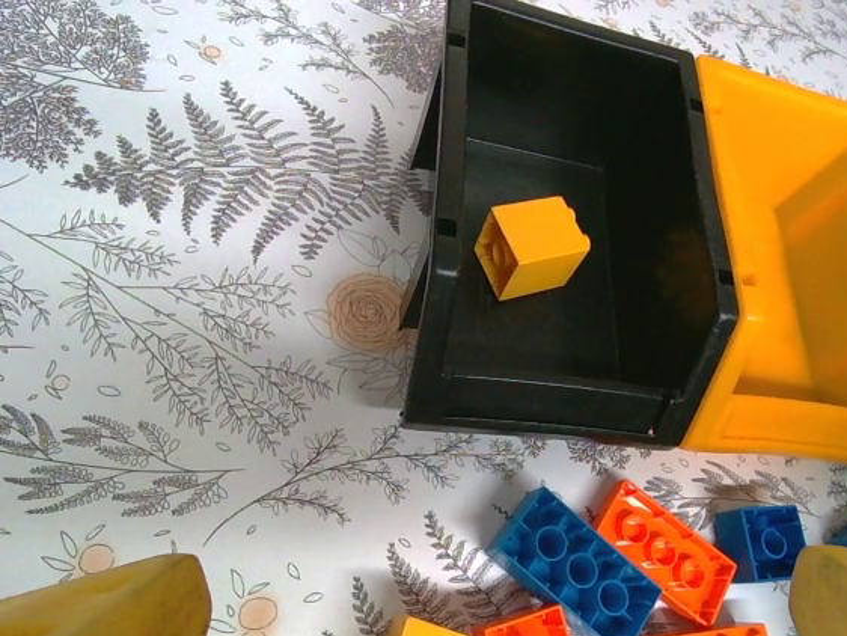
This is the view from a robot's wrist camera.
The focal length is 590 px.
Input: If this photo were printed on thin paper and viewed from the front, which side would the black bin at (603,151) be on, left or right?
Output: Right
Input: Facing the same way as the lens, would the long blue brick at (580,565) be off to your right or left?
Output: Right
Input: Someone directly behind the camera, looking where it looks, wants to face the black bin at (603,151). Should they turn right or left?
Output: Right
